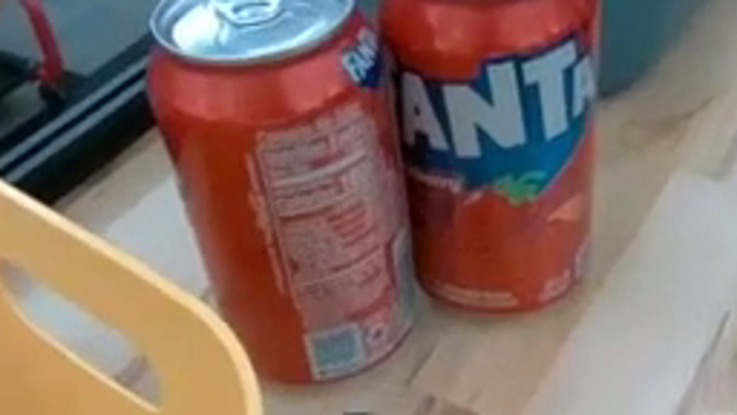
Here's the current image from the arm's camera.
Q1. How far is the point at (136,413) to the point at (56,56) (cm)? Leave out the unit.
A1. 217.8

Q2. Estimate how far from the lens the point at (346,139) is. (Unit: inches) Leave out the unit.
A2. 10.1

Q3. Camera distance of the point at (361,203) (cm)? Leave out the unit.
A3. 27.1

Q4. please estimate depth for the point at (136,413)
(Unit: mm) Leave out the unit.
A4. 215

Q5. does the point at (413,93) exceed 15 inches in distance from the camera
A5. No

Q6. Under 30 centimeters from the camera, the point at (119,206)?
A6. No

